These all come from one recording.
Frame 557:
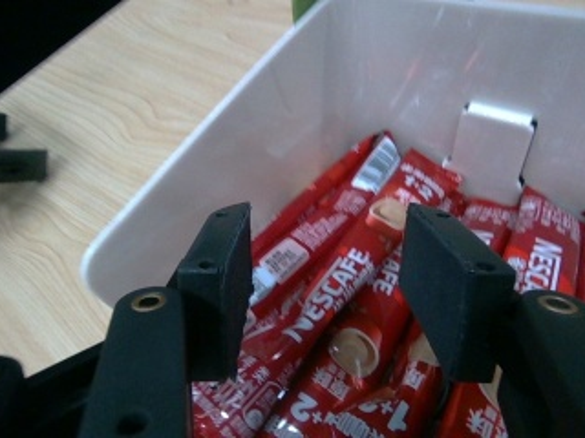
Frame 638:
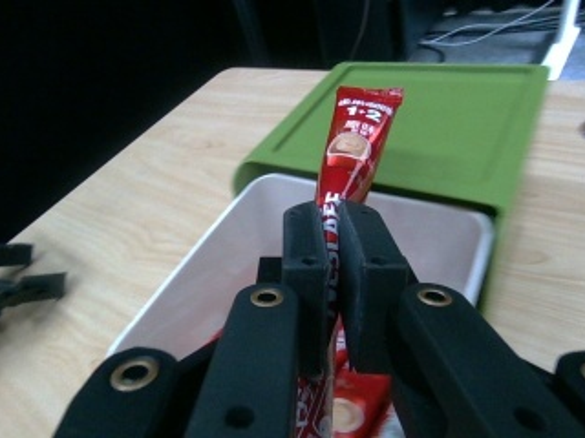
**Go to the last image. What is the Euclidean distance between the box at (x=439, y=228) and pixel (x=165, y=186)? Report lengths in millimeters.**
359 millimeters

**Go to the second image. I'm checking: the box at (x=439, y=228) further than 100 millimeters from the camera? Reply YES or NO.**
YES

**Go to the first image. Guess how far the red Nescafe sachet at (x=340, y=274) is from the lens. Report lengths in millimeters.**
125 millimeters

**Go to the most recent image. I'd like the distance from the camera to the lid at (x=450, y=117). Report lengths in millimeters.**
216 millimeters

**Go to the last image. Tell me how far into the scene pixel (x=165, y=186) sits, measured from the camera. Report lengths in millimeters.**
470 millimeters

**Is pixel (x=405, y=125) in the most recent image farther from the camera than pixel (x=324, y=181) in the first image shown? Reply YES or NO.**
YES

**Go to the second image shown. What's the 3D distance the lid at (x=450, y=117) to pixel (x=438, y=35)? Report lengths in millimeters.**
1998 millimeters

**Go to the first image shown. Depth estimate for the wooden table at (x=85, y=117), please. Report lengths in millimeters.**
343 millimeters

